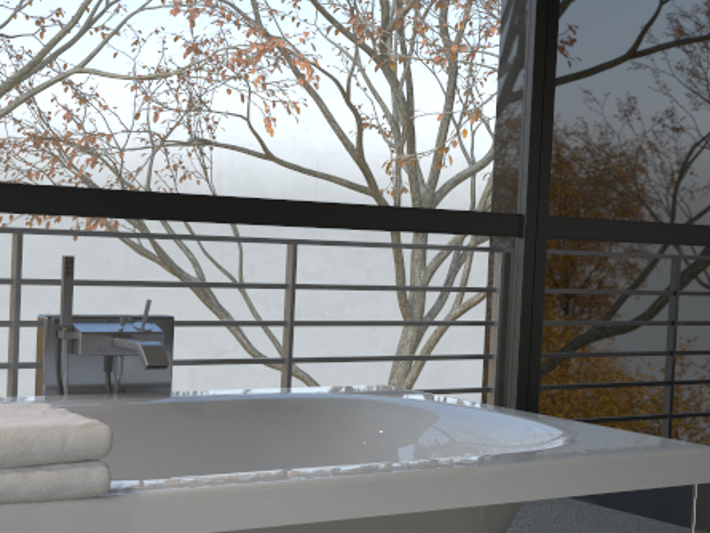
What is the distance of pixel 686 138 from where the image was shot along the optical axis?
5006 mm

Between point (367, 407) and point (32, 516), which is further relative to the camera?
point (367, 407)

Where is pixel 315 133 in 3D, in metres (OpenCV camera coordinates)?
(-0.19, -0.64, 6.84)

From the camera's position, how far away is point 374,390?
14.1 ft

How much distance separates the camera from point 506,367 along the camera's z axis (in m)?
9.67

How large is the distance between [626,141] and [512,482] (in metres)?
2.51

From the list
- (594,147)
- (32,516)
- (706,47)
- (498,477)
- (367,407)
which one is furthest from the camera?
(594,147)

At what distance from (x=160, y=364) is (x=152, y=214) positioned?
0.99 metres

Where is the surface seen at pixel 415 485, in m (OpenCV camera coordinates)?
(0.12, 0.44, 2.84)

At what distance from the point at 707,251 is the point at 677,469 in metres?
1.76

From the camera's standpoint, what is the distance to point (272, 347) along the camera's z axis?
21.6 ft

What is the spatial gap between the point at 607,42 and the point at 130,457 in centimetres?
261

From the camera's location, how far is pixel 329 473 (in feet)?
9.10

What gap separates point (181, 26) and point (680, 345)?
2759 millimetres

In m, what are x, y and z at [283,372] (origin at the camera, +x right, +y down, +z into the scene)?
(-0.42, 0.62, 8.30)

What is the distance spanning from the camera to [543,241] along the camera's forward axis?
5.57m

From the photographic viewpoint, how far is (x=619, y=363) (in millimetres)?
5234

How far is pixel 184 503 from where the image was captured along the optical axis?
8.29 ft

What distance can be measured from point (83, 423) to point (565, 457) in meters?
1.19

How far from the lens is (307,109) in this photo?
6.73 meters

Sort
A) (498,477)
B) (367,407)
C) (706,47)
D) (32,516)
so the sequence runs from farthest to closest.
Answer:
(706,47) > (367,407) > (498,477) > (32,516)

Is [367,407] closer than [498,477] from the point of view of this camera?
No
